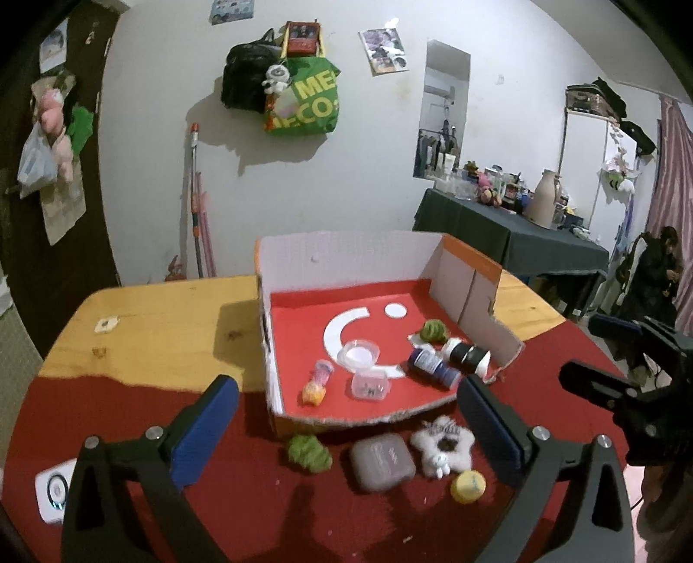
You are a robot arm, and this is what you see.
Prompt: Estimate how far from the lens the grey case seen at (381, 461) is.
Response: 0.184 meters or so.

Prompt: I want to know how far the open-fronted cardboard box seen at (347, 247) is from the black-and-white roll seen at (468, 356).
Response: roughly 0.213 meters

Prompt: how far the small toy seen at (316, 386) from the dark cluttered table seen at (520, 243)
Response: Around 0.970 meters.

